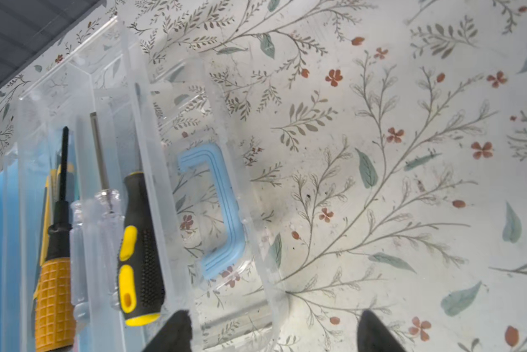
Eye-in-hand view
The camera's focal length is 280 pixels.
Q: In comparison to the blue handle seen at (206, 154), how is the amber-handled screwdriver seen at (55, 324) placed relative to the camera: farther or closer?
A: Closer.
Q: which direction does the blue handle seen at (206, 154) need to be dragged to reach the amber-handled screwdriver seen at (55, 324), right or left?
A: Left.
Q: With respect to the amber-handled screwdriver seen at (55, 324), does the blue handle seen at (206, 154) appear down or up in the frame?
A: Up.
